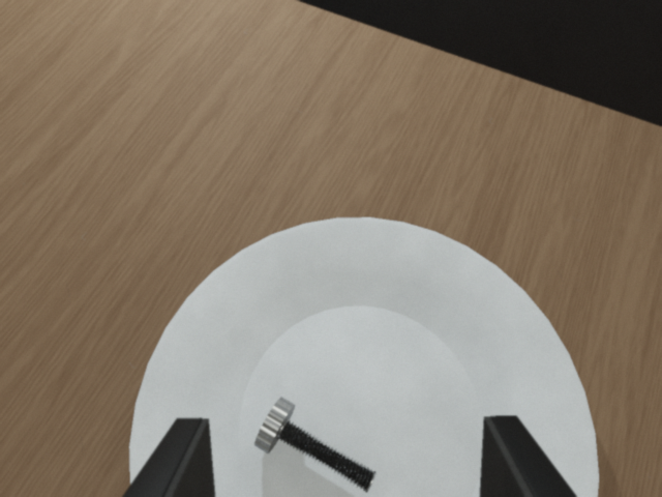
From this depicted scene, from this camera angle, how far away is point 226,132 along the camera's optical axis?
30.9 cm

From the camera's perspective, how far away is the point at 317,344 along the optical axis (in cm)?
24.6

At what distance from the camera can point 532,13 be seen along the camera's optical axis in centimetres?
55.3

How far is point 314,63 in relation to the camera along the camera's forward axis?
1.102ft

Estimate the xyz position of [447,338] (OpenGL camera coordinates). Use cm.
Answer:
(6.0, -4.6, -24.8)

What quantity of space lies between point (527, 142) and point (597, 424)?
172mm

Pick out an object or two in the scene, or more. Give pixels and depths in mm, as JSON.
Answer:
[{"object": "plate", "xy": [363, 364], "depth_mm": 242}, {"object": "bolt", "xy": [303, 442], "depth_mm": 211}]

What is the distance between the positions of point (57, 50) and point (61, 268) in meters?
0.172

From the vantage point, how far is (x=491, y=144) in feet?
1.013

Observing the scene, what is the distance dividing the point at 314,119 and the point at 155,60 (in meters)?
0.123

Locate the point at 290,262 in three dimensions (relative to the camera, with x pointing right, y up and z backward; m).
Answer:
(-0.022, -0.007, -0.253)

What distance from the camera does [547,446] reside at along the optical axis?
217mm

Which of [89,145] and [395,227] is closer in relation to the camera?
[395,227]

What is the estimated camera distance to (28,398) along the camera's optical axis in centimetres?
23.6

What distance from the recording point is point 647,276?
0.271m

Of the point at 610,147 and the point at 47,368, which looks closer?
the point at 47,368

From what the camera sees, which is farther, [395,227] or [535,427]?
[395,227]

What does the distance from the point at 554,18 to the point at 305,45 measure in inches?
14.17
